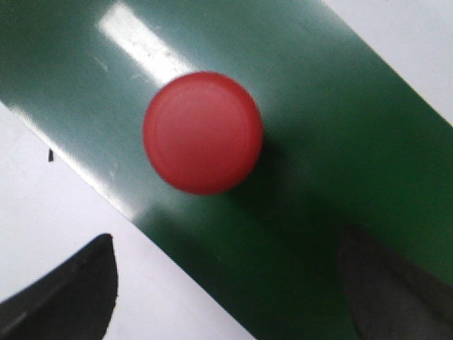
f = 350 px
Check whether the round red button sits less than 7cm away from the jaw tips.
Yes

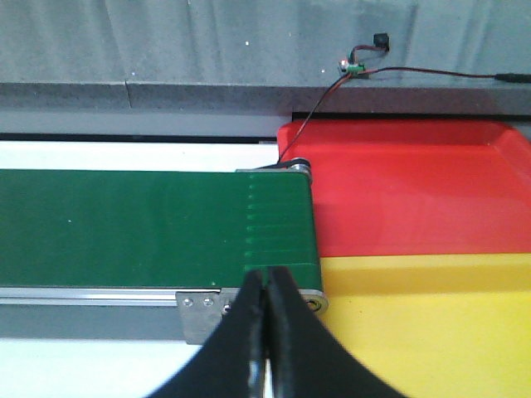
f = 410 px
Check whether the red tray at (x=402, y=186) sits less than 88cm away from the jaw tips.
Yes

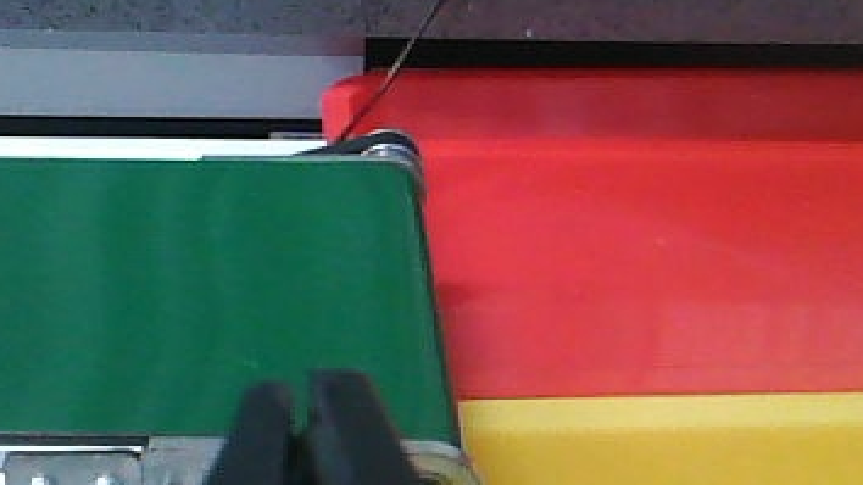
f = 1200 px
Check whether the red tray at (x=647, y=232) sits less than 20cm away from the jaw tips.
No

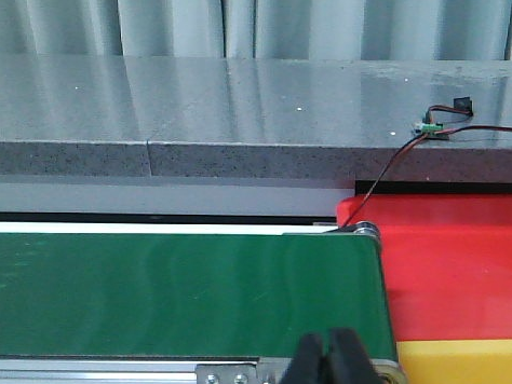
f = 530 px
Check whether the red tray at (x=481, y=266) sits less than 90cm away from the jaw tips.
Yes

